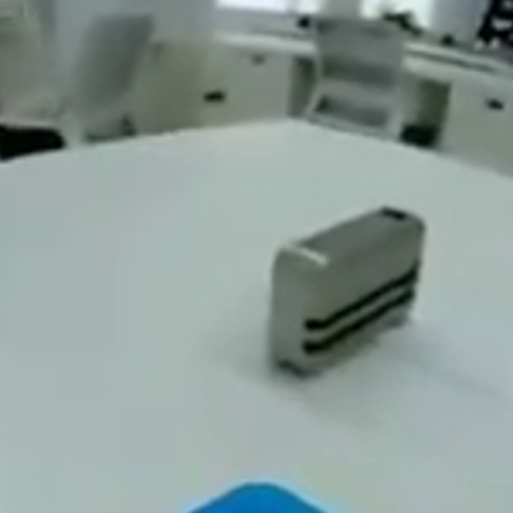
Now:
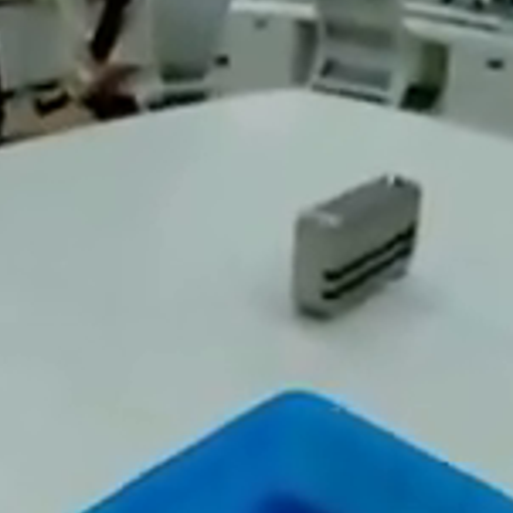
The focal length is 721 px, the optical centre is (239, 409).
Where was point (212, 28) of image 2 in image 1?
[208, 62]
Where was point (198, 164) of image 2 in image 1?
[176, 194]
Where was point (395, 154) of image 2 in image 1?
[391, 187]
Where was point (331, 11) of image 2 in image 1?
[329, 49]
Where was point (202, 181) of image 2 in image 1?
[178, 213]
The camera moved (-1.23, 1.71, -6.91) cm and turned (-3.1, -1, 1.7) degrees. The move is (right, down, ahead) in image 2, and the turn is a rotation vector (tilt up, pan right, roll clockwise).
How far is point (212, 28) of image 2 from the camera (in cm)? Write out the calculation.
In image 1: (208, 62)
Lens distortion: too large to triangulate
Estimated depth ~ 214.2 cm
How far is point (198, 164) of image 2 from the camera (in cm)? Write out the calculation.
In image 1: (176, 194)
Lens distortion: too large to triangulate
Estimated depth ~ 72.2 cm
